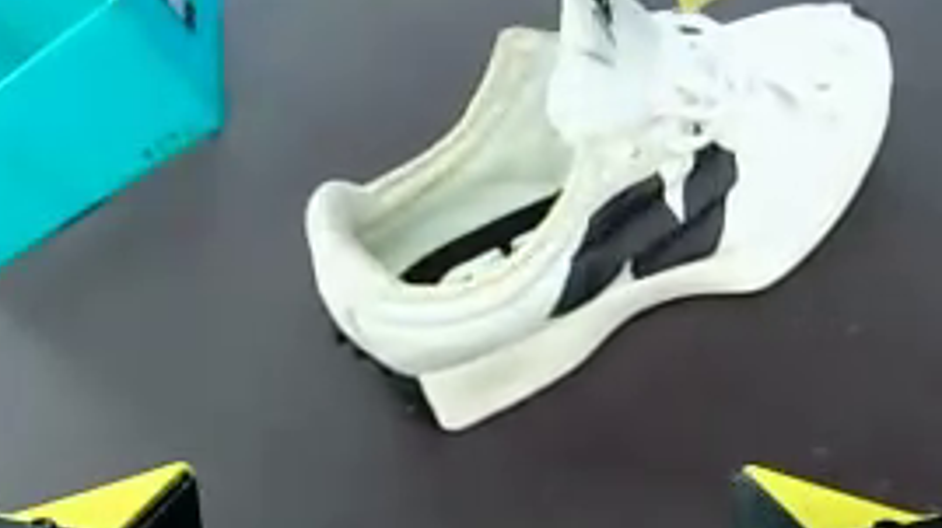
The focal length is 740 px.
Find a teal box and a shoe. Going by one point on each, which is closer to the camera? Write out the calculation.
Teal box: pixel (75, 75), depth ≈ 47.6 cm
Shoe: pixel (635, 162), depth ≈ 27.7 cm
Depths: 27.7 < 47.6
Answer: shoe
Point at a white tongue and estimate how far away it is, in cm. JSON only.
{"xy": [604, 68], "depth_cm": 25.7}
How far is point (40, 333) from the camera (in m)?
0.496
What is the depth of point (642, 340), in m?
0.327
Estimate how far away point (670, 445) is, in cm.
29.3
